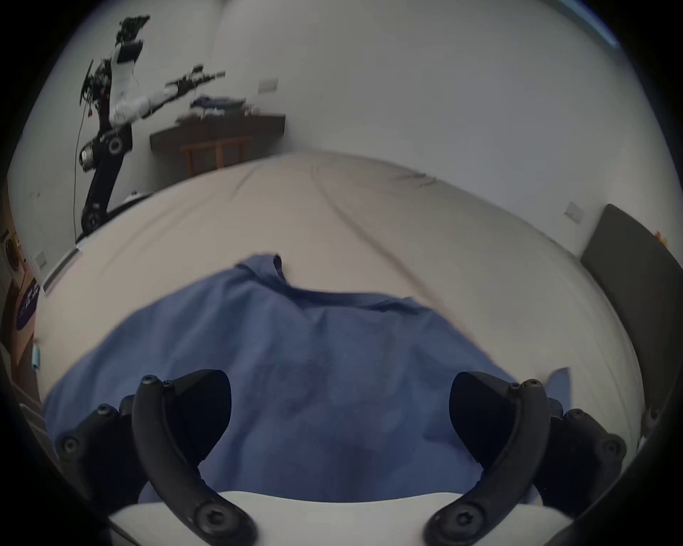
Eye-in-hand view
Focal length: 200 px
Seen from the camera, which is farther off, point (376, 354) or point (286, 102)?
point (286, 102)

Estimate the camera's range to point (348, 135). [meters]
1.023

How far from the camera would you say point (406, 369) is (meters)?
0.156

